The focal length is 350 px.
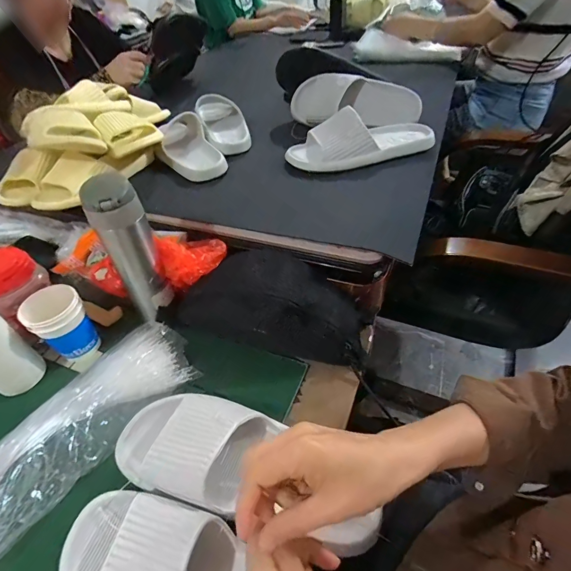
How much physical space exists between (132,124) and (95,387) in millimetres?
540

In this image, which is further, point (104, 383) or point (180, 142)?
point (180, 142)

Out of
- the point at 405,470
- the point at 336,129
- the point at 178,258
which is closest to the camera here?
the point at 405,470

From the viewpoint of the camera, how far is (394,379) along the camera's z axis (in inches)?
48.36

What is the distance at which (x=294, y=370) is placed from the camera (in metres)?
0.479

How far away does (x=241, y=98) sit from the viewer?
1.514 meters

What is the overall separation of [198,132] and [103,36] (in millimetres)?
826

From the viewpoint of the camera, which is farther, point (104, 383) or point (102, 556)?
point (104, 383)

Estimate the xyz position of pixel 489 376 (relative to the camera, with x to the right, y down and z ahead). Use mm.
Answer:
(712, 316, 1220)

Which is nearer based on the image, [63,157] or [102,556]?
[102,556]

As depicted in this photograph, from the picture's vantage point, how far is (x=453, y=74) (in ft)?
3.819

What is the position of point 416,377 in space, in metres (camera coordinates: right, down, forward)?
(0.460, 0.325, 1.229)

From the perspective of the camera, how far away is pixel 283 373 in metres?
0.483

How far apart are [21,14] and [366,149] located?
1.176 meters

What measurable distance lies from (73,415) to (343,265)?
40.0cm

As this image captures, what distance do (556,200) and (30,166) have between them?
1.055 metres

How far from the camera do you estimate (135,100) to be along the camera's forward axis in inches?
32.84

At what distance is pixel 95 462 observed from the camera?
0.413 m

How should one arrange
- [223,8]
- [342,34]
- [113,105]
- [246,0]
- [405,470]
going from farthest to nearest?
[246,0] > [223,8] > [342,34] > [113,105] > [405,470]

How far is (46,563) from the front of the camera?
350 mm

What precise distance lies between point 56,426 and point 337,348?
14.13 inches

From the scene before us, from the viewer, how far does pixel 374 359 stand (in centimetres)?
125.8

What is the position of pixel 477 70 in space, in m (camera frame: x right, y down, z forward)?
(0.626, -0.701, 1.137)
